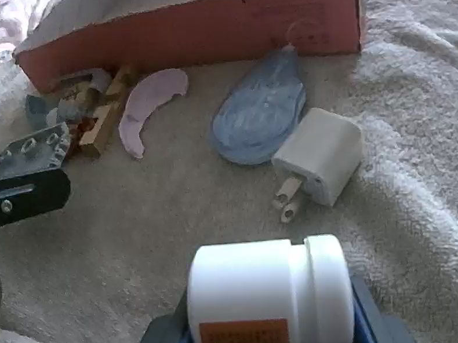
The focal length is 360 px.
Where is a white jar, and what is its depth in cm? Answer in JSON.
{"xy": [268, 309], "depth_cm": 8.7}
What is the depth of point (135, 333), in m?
0.13
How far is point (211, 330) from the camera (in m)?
0.09
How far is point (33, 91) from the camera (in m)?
0.27
